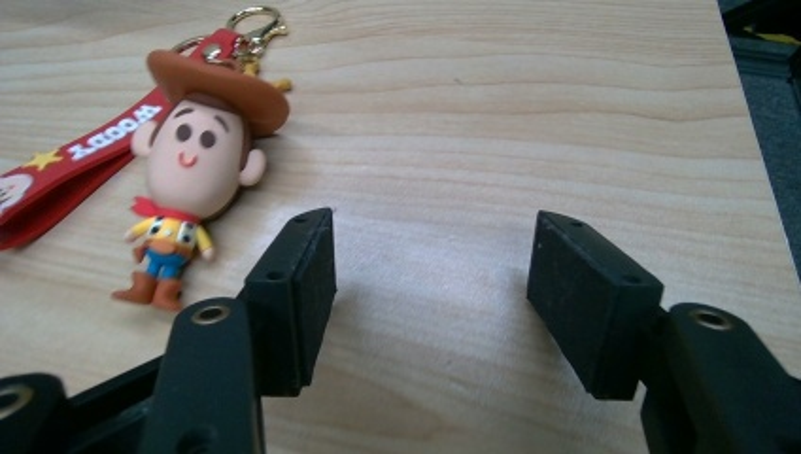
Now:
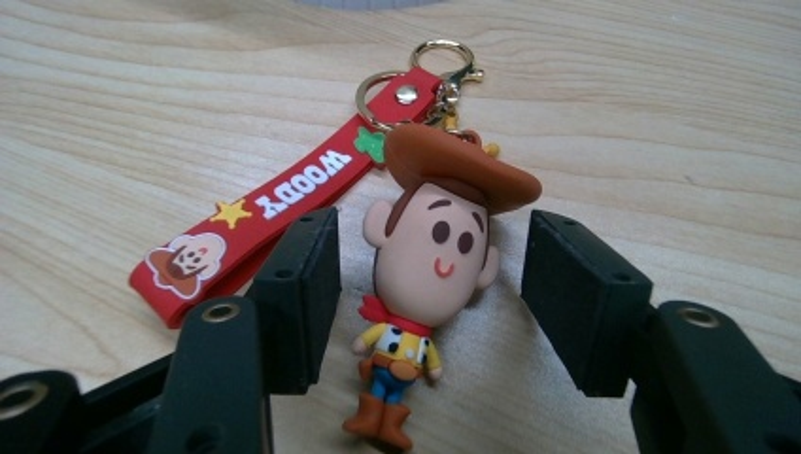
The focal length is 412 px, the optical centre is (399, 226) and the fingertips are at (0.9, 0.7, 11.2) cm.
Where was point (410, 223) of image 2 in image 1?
[163, 132]
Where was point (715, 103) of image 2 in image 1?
[491, 19]
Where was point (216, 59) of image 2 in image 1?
[59, 52]
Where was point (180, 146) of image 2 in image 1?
[19, 124]
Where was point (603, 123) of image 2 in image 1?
[390, 50]
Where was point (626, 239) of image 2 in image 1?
[394, 134]
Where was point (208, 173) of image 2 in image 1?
[44, 140]
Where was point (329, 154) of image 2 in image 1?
[143, 108]
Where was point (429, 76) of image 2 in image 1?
[232, 34]
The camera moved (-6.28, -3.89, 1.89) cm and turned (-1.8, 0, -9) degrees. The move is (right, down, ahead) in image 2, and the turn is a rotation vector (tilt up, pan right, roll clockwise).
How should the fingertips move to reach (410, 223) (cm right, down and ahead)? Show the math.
In image 1: (163, 132)
Lens distortion: small
Without the rotation = (163, 132) rotated by (1.8, 0, 9) degrees = (180, 82)
Disparity in x = 180 - 410 = -230 px
Pixels from centre = 180 - 399 = -219 px
Depth = (focal length * move right - pixels from centre * move ahead) / disparity = (412 * (-6.28) - (-219) * 1.89) / (-230) = (-2587.36 - (-413.91)) / (-230) = -2173.45 / (-230) = 9.4 cm
Right of the camera = (x - centre x) * depth / focal length = (410 - 399) * 9.4 / 412 = 0.3 cm
Down from the camera = (y - centre y) * depth / focal length = (223 - 226) * 9.4 / 412 = -0.1 cm
From the fingertips = (right, down, depth) - fingertips = (0.3, -0.1, 9.4) - (0.9, 0.7, 11.2) = (-0.6, -0.8, -1.8) cm
Between the fingers? maybe
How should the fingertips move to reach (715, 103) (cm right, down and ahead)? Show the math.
In image 1: (491, 19)
Lens distortion: small
Without the rotation = (491, 19) rotated by (1.8, 0, 9) degrees = (525, 20)
Disparity in x = 525 - 715 = -190 px
Pixels from centre = 525 - 399 = 126 px
Depth = (focal length * move right - pixels from centre * move ahead) / disparity = (412 * (-6.28) - 126 * 1.89) / (-190) = (-2587.36 - 238.14) / (-190) = -2825.5 / (-190) = 14.9 cm
Right of the camera = (x - centre x) * depth / focal length = (715 - 399) * 14.9 / 412 = 11.4 cm
Down from the camera = (y - centre y) * depth / focal length = (103 - 226) * 14.9 / 412 = -4.4 cm
From the fingertips = (right, down, depth) - fingertips = (11.4, -4.4, 14.9) - (0.9, 0.7, 11.2) = (10.5, -5.1, 3.7) cm
Between the fingers? no
